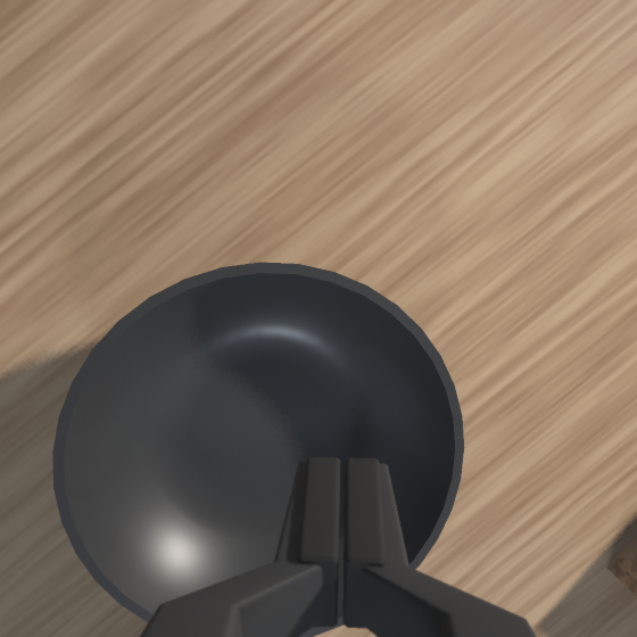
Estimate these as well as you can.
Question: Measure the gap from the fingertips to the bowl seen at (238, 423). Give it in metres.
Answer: Something like 0.09 m.

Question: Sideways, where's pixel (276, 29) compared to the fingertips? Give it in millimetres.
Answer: 23 mm to the left, roughly.

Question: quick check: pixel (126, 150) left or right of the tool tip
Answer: Hmm, left.

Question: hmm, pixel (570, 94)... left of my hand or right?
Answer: Pixel (570, 94)? right.

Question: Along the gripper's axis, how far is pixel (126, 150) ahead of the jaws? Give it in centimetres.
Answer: 9 cm along the approach axis.

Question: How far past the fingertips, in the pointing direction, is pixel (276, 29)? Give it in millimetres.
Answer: That'd be 114 mm.

